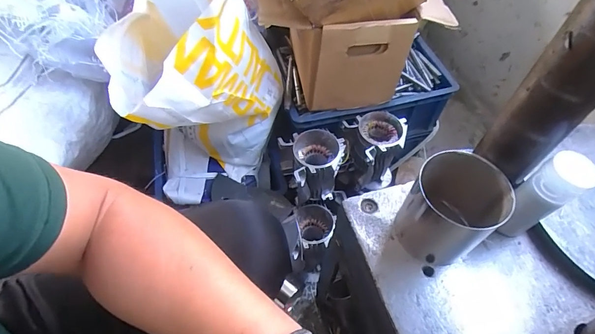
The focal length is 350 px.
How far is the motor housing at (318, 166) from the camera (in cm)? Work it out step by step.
Edges: (314, 129), (314, 200)
Actual size ≈ 15.6 cm
Apparent size = 200 - 129 = 71 px
Depth = focal length · actual size / apparent size = 350 · 15.6 / 71 = 76.9 cm
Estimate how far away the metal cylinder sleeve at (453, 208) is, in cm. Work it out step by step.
Edges: (482, 157), (426, 262)
Actual size ≈ 13.3 cm
Apparent size = √((482 - 426)² + (262 - 157)²) = 119 px
Depth = focal length · actual size / apparent size = 350 · 13.3 / 119 = 39.1 cm
